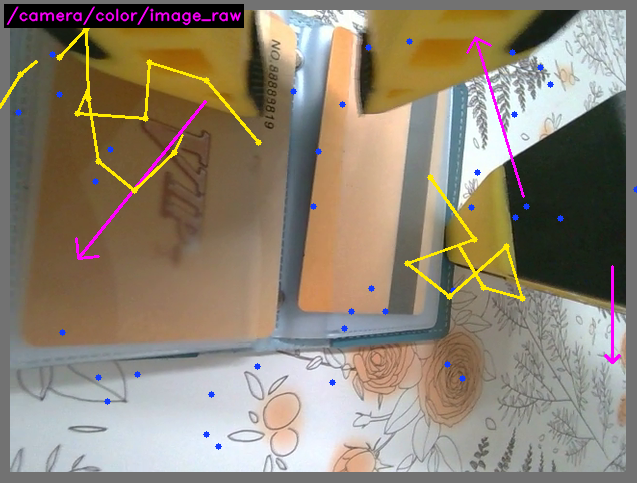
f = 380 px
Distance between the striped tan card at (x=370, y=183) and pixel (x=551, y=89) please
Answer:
~14.4 centimeters.
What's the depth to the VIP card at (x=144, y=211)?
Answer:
~8.3 centimeters.
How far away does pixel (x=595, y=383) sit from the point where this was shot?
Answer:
~22.2 centimeters.
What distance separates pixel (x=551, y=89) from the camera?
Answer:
~19.7 centimeters.
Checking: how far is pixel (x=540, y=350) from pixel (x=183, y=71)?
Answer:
~20.5 centimeters.
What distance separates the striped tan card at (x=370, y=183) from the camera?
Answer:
~12.4 centimeters.
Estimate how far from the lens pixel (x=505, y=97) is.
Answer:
~17.6 centimeters.
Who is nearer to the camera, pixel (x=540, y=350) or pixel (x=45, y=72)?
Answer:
Pixel (x=45, y=72).
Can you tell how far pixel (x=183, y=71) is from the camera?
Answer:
~7.1 centimeters.
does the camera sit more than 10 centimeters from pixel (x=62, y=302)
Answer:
No.
